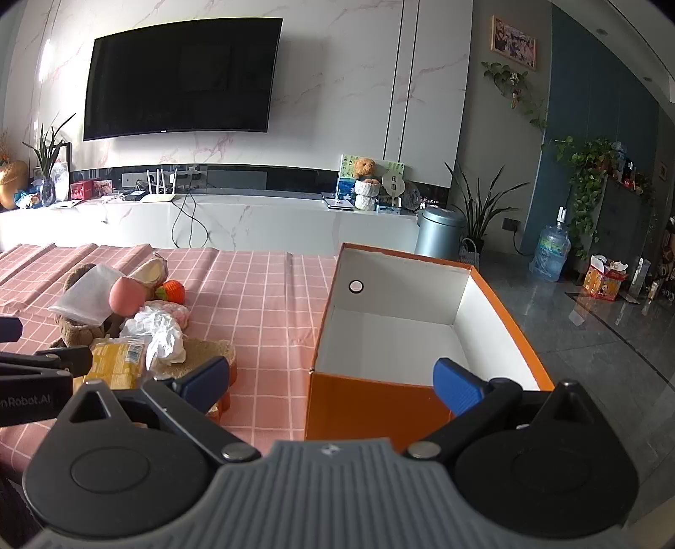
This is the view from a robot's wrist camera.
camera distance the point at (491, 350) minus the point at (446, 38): -109 cm.
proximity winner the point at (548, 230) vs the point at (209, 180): The point at (209, 180).
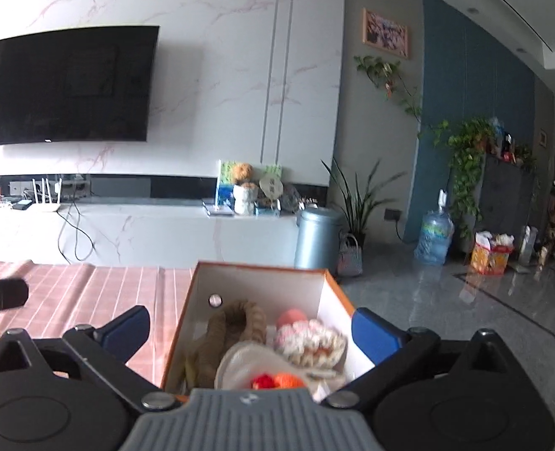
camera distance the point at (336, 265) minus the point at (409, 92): -40 cm.
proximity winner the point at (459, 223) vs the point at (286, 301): The point at (286, 301).
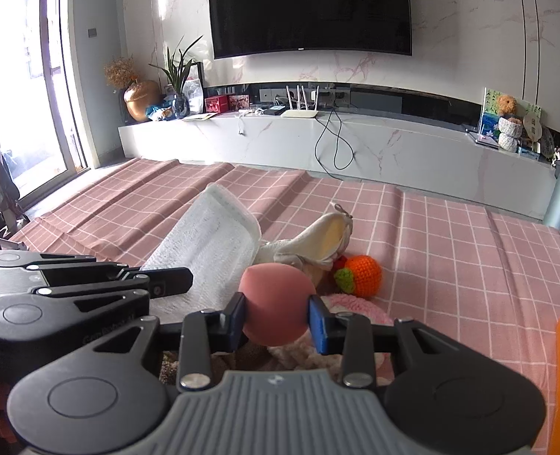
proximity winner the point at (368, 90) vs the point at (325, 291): The point at (325, 291).
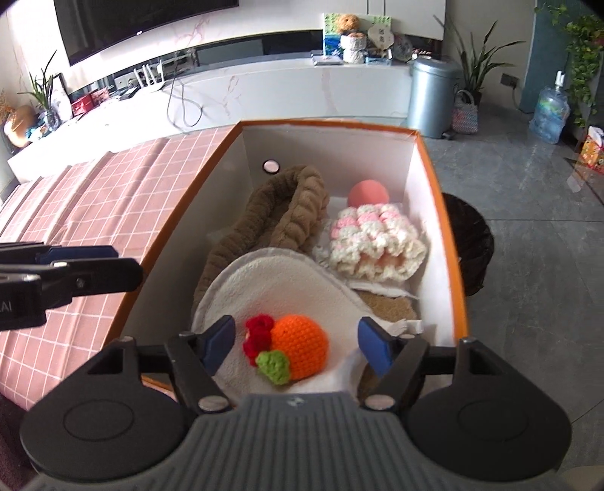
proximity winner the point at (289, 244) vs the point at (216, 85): The point at (289, 244).
